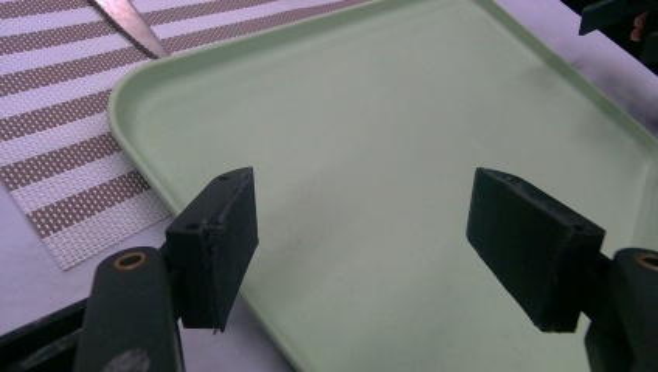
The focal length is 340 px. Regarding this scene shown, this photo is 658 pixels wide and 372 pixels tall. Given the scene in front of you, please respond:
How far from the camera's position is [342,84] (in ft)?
0.701

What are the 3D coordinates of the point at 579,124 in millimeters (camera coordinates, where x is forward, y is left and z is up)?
(296, -224, 54)

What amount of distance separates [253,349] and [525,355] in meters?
0.126

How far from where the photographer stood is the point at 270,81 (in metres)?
0.193

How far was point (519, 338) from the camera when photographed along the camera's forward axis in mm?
160

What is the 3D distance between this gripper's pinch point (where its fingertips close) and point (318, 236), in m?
0.046

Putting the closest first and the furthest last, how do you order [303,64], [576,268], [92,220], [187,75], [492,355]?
[576,268]
[92,220]
[492,355]
[187,75]
[303,64]

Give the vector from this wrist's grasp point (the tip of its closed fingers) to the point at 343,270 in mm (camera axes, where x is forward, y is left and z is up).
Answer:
(36, 4, -31)

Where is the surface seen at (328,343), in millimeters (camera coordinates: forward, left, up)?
(129, 0, -61)

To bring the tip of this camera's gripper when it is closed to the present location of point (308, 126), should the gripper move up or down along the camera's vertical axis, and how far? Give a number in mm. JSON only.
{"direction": "up", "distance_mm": 39}

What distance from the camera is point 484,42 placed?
317 millimetres

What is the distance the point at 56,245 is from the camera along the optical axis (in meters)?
0.119

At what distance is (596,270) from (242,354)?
0.360 feet

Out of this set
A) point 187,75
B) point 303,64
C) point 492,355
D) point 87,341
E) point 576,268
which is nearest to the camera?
point 87,341

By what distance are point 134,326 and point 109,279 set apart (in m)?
0.016

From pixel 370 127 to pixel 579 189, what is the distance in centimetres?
17.0

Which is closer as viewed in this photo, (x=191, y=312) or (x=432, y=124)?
(x=191, y=312)

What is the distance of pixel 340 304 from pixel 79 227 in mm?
105

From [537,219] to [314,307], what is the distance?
0.292ft

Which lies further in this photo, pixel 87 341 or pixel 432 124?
pixel 432 124

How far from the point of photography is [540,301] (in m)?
0.075

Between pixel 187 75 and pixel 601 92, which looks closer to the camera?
pixel 187 75

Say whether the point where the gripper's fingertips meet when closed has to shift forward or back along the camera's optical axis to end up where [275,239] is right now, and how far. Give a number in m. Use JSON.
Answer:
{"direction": "forward", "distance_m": 0.032}

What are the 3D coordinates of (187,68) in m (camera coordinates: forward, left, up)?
(0.171, 0.072, 0.059)

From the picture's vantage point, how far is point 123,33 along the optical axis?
0.583ft

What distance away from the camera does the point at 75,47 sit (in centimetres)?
16.5

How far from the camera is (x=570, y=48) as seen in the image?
15.20 inches
